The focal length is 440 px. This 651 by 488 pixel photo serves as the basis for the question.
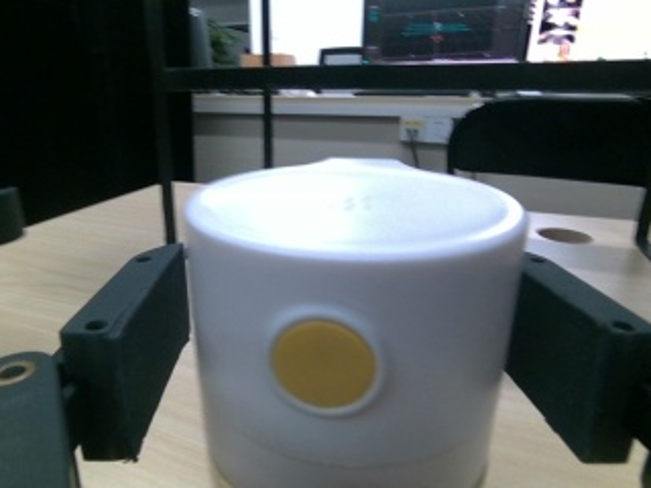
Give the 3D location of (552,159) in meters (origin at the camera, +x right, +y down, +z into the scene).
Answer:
(0.442, -0.165, 0.897)

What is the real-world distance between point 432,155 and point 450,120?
12.6 centimetres

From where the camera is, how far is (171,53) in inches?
57.30

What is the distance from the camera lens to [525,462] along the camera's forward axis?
0.163 m

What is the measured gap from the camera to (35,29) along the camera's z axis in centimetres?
129.1

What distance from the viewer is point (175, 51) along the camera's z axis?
1.456 meters

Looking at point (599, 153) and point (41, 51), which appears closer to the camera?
point (599, 153)

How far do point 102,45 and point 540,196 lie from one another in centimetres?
147.2

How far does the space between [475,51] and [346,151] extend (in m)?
0.647

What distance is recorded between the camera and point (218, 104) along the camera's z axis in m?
1.689

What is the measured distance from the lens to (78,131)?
145.7 centimetres

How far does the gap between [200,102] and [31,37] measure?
0.593 metres

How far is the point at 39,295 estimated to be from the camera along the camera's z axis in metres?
0.309

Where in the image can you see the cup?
[352, 336]

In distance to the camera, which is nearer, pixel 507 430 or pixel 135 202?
pixel 507 430

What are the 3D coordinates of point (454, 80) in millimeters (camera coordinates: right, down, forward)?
(71, -91, 250)

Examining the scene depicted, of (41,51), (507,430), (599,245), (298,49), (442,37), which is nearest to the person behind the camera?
(507,430)

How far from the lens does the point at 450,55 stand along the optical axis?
176.3cm
